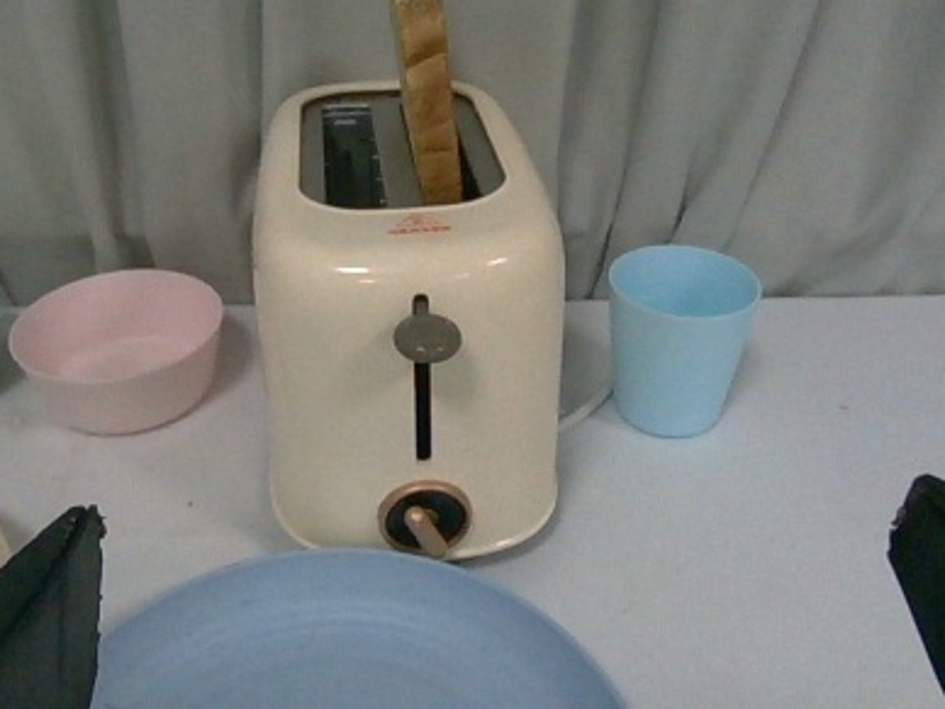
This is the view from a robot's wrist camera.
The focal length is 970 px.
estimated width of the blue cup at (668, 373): 6.6 cm
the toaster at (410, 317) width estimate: 12.1 cm
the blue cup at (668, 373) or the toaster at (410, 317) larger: the toaster
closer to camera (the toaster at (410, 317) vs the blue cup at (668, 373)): the toaster
